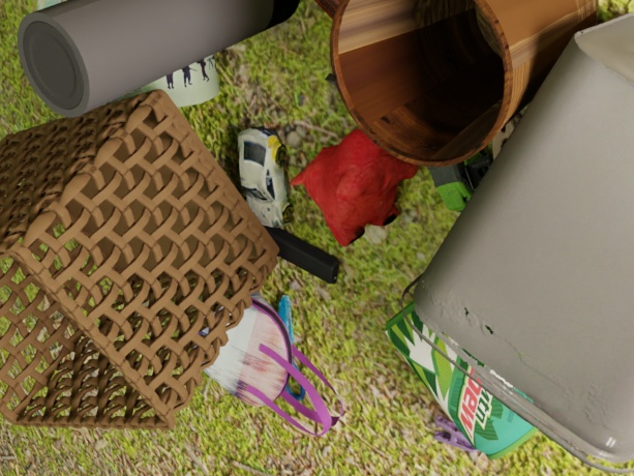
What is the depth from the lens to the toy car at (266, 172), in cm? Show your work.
Edge pixels: (261, 128), (266, 226)
True size parallel to the image plane ≈ 9.8 cm
Apparent size = √((266 - 261)² + (226 - 128)²) = 98 px
Focal length ≈ 950 px
Depth = focal length × true size / apparent size = 950 × 9.8 / 98 = 95.0 cm
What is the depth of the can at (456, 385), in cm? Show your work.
Edge pixels: (387, 321), (515, 449)
True size parallel to the image plane ≈ 15.6 cm
Apparent size = √((515 - 387)² + (449 - 321)²) = 181 px
Depth = focal length × true size / apparent size = 950 × 15.6 / 181 = 81.9 cm
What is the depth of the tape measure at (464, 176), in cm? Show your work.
Edge pixels: (431, 179), (493, 158)
True size parallel to the image plane ≈ 5.3 cm
Apparent size = √((493 - 431)² + (179 - 158)²) = 65 px
Depth = focal length × true size / apparent size = 950 × 5.3 / 65 = 77.5 cm
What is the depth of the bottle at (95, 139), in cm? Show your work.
Edge pixels: (143, 93), (64, 187)
True size parallel to the image plane ≈ 13.6 cm
Apparent size = √((143 - 64)² + (187 - 93)²) = 123 px
Depth = focal length × true size / apparent size = 950 × 13.6 / 123 = 105.0 cm
